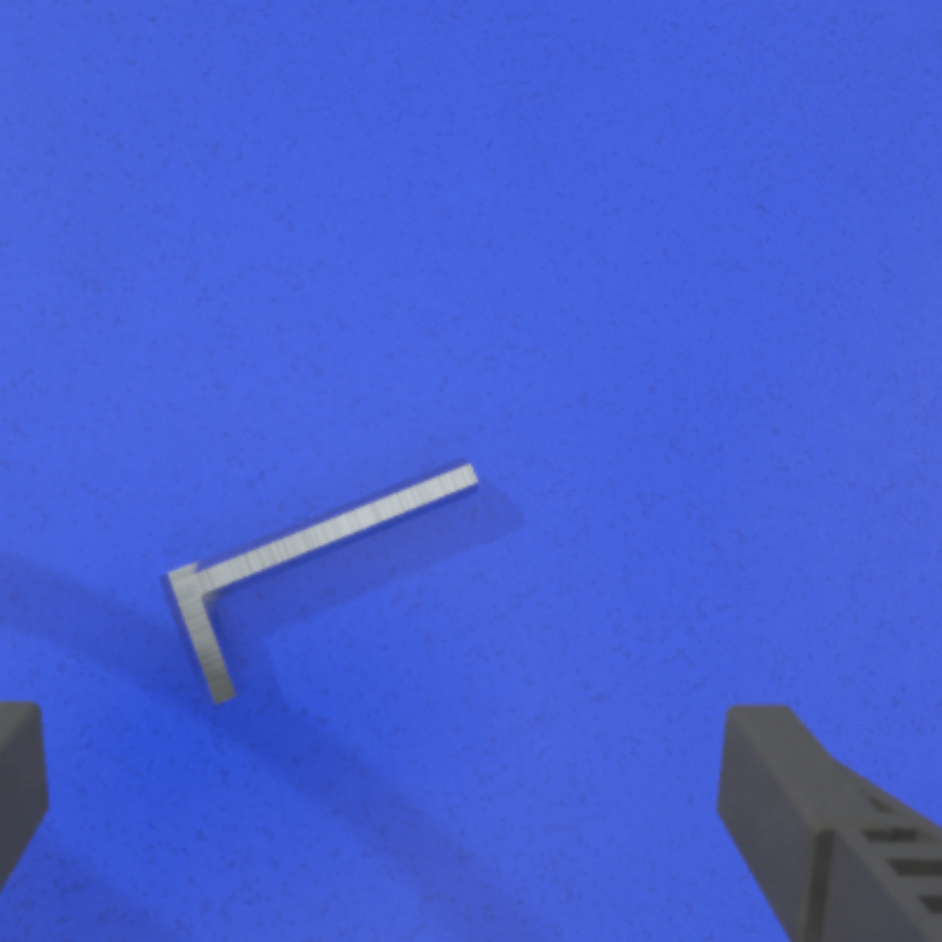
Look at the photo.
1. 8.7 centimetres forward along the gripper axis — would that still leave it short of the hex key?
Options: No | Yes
No
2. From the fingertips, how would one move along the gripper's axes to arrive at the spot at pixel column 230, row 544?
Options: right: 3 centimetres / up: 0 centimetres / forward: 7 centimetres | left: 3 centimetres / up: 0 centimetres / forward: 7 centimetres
left: 3 centimetres / up: 0 centimetres / forward: 7 centimetres
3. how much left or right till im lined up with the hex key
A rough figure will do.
Left: 2 centimetres.
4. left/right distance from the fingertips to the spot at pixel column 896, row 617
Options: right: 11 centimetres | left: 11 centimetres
right: 11 centimetres
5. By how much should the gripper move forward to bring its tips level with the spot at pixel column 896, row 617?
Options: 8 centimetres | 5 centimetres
8 centimetres
